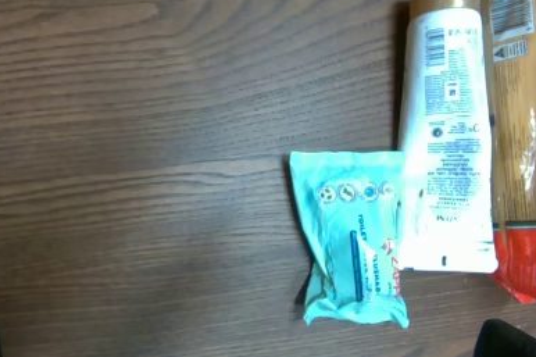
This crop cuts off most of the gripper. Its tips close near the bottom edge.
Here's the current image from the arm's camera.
In the photo, the teal packet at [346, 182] is found to the right of the gripper.
The approach depth from the fingertips to the teal packet is about 223 millimetres.
